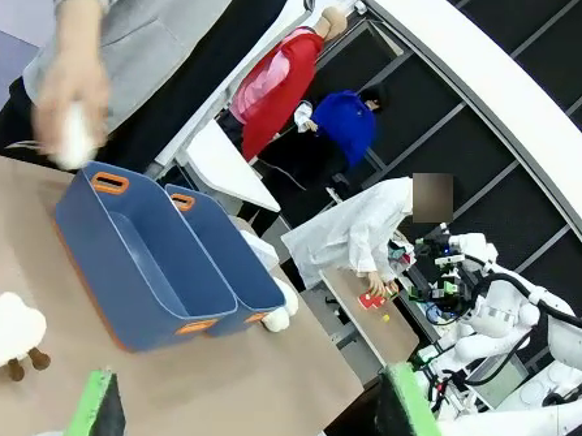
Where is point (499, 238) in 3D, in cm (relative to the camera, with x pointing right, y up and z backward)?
(192.5, -16.7, -407.6)

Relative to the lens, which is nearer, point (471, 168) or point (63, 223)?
point (63, 223)

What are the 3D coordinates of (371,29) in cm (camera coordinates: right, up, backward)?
(86.0, 197.0, -463.1)

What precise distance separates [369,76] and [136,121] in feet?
13.398

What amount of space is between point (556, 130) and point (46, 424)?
4.326m

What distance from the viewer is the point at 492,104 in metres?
3.948

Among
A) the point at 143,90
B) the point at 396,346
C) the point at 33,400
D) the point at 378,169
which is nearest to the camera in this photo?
the point at 33,400

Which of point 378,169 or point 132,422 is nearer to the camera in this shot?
point 132,422

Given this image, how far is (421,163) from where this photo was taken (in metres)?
4.388

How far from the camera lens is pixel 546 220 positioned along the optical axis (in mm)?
3894

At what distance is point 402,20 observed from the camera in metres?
4.303

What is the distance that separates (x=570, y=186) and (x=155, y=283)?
3951mm

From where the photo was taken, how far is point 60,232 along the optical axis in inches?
24.26

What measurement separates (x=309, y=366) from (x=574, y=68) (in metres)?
4.040

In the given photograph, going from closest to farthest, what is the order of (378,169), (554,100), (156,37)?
(156,37)
(554,100)
(378,169)

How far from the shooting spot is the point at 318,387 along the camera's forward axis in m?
0.934

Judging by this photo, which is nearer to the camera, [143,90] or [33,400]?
[33,400]

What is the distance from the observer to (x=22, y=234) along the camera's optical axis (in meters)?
0.550

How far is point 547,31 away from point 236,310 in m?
4.343

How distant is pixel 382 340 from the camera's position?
7.070 feet

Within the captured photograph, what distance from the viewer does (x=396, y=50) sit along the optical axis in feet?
14.833

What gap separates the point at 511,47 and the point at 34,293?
14.561 ft

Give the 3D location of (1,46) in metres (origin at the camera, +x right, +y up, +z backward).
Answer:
(-1.801, 1.133, -2.471)
